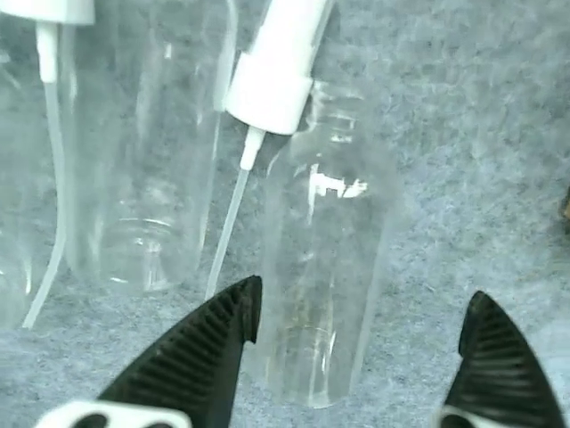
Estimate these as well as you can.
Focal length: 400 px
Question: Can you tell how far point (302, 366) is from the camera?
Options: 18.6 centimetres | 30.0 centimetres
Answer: 18.6 centimetres

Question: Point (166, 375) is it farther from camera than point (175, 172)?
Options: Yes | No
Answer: No

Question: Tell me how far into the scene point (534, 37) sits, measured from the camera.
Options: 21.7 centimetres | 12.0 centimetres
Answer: 12.0 centimetres

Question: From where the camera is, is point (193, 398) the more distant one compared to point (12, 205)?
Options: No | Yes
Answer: No

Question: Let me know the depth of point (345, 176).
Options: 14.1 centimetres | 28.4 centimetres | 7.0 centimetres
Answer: 14.1 centimetres

